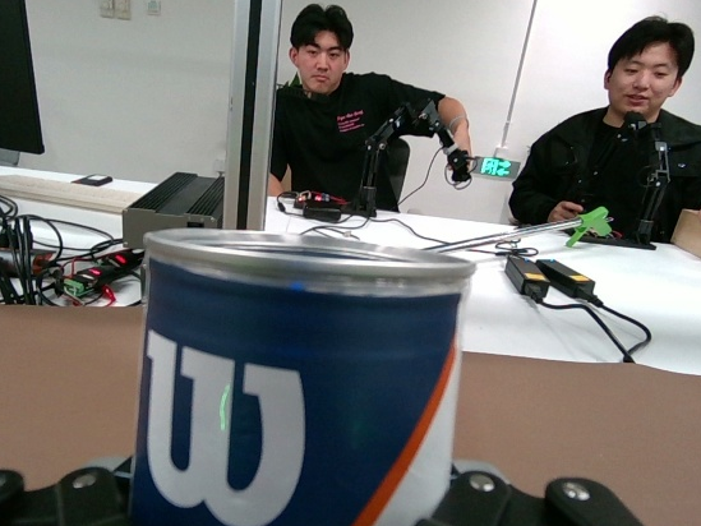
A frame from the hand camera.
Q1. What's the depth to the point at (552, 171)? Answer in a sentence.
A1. The point at (552, 171) sits 143.9 centimetres from the camera.

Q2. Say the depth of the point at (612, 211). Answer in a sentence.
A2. The camera is separated from the point at (612, 211) by 134.5 centimetres.

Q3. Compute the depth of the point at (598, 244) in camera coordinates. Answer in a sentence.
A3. In camera coordinates, the point at (598, 244) has a depth of 119.3 centimetres.

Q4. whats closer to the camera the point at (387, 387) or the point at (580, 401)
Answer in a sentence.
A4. From the camera's viewpoint, the closer of the point at (387, 387) and the point at (580, 401) is the point at (387, 387).

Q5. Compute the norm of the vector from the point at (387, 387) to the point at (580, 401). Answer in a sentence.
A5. The actual distance between the point at (387, 387) and the point at (580, 401) is close to 52.5 centimetres.

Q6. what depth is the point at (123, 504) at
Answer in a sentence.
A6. Looking through the camera, the point at (123, 504) is about 9.9 centimetres away.

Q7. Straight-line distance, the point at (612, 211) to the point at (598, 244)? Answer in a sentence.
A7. Taking depth into account, the point at (612, 211) and the point at (598, 244) are 21.1 centimetres apart.

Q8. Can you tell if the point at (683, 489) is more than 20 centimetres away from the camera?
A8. yep

